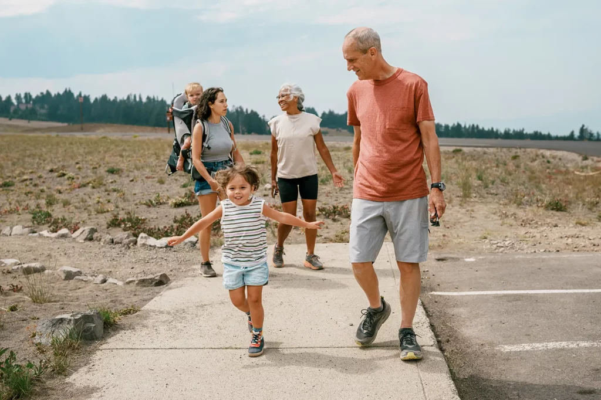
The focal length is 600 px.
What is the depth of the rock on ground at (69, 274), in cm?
716.0
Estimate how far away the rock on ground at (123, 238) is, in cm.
924.2
